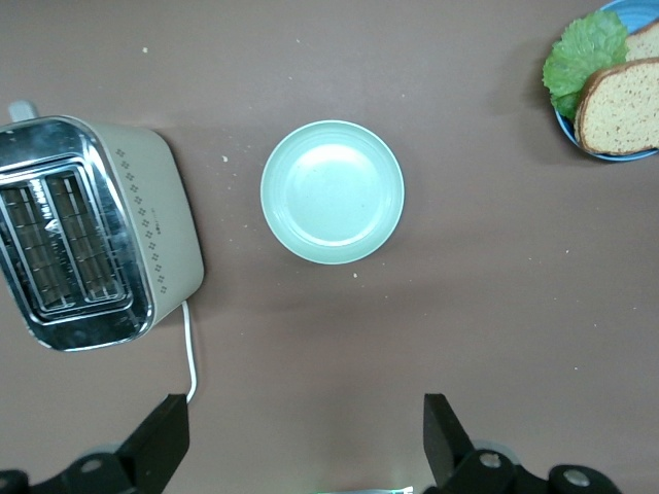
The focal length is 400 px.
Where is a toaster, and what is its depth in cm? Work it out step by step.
Position in the image: (101, 256)
Endpoints: (101, 124), (101, 346)
Span in the image = 346 − 124 = 222 px
True span ≈ 24.2 cm
Depth = focal length × true span / span in the image = 400 × 24.2 / 222 = 43.6 cm
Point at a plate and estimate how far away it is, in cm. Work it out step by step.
Position in the image: (333, 187)
Endpoints: (261, 192), (404, 192)
Span in the image = 404 − 261 = 143 px
True span ≈ 19.9 cm
Depth = focal length × true span / span in the image = 400 × 19.9 / 143 = 55.7 cm
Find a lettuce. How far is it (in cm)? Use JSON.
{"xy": [591, 45], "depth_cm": 48.0}
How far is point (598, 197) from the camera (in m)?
0.56
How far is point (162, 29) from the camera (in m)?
0.54
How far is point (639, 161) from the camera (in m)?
0.55
